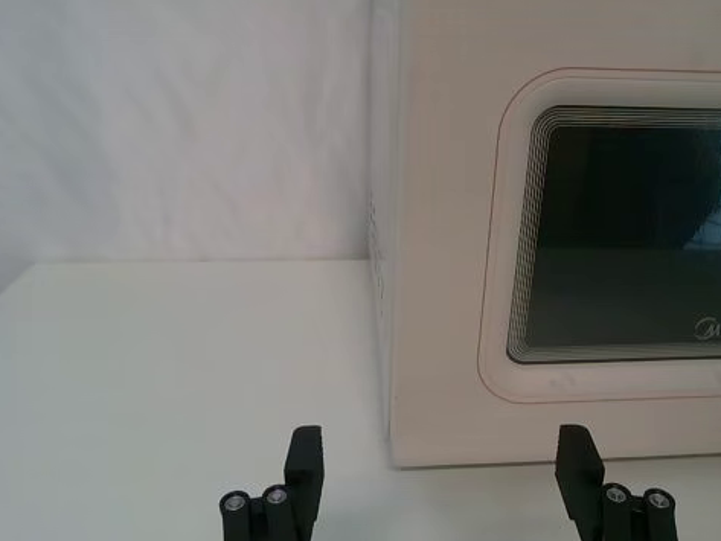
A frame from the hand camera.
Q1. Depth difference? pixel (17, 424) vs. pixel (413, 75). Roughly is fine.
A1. Roughly 14 cm.

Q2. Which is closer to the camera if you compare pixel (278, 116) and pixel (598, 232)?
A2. Pixel (598, 232) sits closer.

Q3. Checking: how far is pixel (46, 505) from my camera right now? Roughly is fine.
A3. Maybe 31 cm.

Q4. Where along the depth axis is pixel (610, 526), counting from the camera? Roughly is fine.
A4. 14 cm from the camera.

